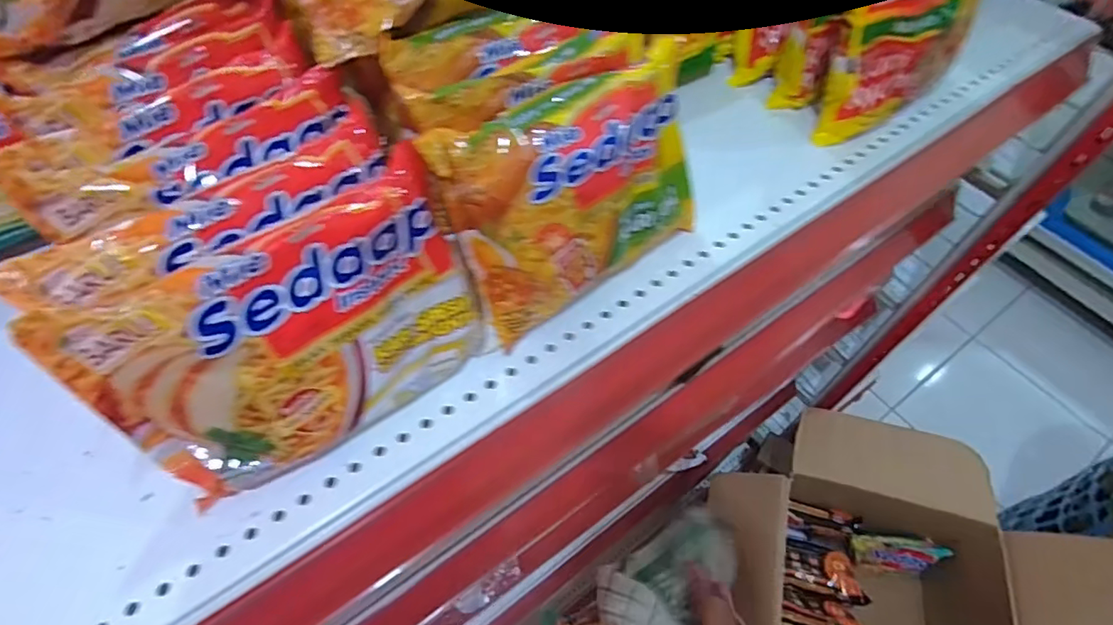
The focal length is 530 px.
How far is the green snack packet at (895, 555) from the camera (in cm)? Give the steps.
Endpoints: (849, 545), (953, 555)
Physical size ≈ 16.8 cm
Apparent size = √((953 − 849)² + (555 − 545)²) = 104 px
Distance from the camera = focal length × physical size / apparent size = 530 × 16.8 / 104 = 85.6 cm
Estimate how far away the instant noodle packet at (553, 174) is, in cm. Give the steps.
Endpoints: (417, 151), (676, 46)
Physical size ≈ 14.5 cm
Apparent size = √((676 − 417)² + (151 − 46)²) = 279 px
Distance from the camera = focal length × physical size / apparent size = 530 × 14.5 / 279 = 27.5 cm
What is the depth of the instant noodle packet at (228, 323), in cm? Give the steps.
Endpoints: (14, 341), (421, 160)
Physical size ≈ 19.3 cm
Apparent size = √((421 − 14)² + (341 − 160)²) = 445 px
Distance from the camera = focal length × physical size / apparent size = 530 × 19.3 / 445 = 23.0 cm
